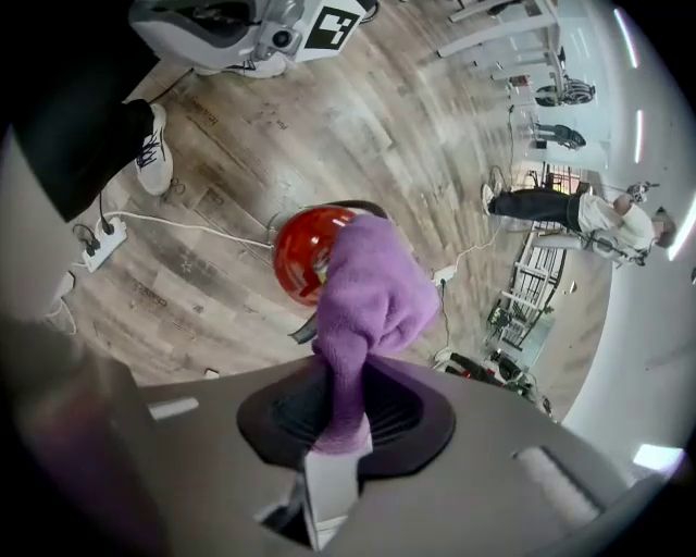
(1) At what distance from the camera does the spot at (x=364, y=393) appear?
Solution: 0.093 m.
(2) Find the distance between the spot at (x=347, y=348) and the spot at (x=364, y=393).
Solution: 0.036 m.
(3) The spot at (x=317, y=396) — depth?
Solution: 0.075 m.
